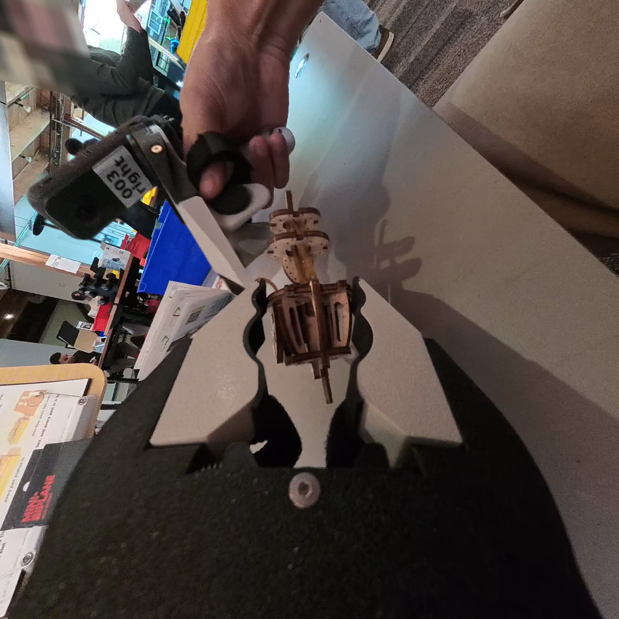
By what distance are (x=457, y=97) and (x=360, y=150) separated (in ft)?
0.276

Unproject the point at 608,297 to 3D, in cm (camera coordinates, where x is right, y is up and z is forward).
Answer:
(10.2, 0.4, 8.9)

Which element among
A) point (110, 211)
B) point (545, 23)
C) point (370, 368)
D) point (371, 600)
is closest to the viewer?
point (371, 600)

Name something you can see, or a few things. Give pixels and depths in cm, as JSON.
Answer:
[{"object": "brown wooden model", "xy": [311, 321], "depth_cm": 12.4}, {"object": "blue bin", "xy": [174, 254], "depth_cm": 47.0}, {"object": "black box", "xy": [33, 496], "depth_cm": 33.7}, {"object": "open instruction booklet", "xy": [187, 315], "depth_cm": 31.9}]

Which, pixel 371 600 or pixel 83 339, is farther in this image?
pixel 83 339

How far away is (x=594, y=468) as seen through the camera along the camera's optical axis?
8.2 cm

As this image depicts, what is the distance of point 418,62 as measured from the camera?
1.172 m

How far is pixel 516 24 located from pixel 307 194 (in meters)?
0.191

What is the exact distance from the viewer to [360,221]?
20.0cm

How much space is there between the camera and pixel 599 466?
8.1 centimetres

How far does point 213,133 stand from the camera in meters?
0.171

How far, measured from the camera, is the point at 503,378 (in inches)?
4.15

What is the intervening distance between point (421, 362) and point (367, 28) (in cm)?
177.0

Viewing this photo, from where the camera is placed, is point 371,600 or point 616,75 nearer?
point 371,600

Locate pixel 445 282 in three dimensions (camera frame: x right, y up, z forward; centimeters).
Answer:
(7.1, 1.4, 13.5)

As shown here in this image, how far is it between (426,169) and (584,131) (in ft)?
0.265

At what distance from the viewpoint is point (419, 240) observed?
0.154 m

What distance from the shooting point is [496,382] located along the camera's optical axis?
10.7 cm
